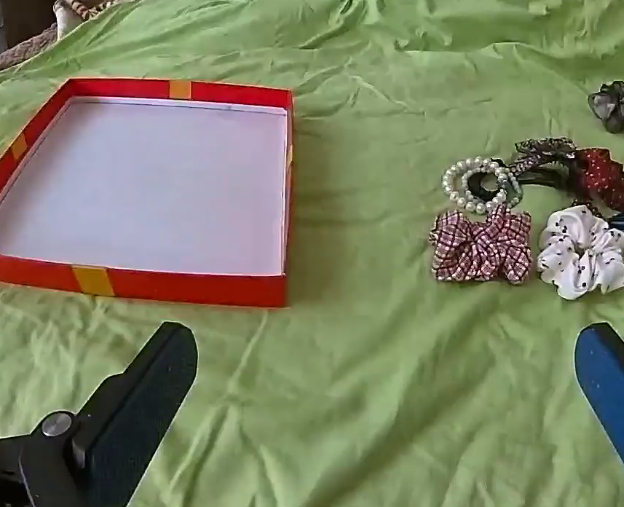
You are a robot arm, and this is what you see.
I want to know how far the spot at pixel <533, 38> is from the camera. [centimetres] 57.5 centimetres
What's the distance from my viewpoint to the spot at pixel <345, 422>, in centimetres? 23.1 centimetres
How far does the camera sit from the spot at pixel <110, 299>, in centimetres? 27.5 centimetres
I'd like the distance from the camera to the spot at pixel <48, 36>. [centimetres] 66.0 centimetres
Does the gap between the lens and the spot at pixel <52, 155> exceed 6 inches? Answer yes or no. Yes
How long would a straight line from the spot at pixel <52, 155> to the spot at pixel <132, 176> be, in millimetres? 98 millimetres
